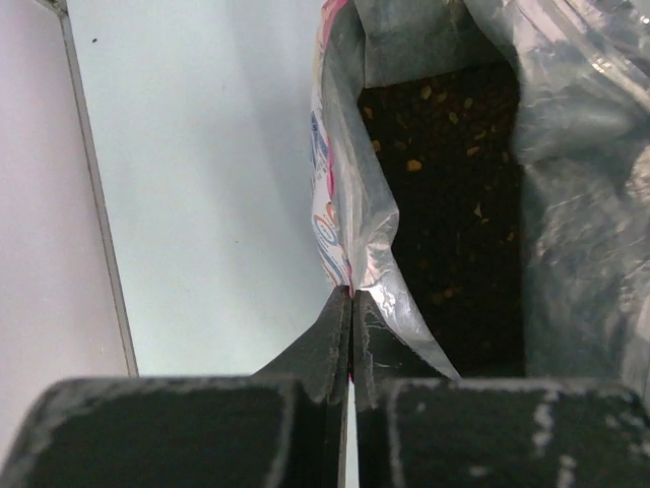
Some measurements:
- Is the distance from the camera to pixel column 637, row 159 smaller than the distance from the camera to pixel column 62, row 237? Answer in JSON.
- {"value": true}
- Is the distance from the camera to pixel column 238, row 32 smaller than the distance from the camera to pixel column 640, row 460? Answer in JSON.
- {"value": false}
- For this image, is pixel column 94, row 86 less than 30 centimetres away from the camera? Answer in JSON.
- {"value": false}
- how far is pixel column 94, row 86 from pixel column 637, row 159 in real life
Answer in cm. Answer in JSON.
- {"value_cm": 54.2}
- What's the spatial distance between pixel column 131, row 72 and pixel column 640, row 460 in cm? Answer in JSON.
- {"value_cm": 56.8}
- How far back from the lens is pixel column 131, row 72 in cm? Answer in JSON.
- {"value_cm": 50.3}
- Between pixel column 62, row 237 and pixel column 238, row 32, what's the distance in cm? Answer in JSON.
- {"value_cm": 29.3}
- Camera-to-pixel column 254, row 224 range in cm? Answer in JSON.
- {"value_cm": 46.4}
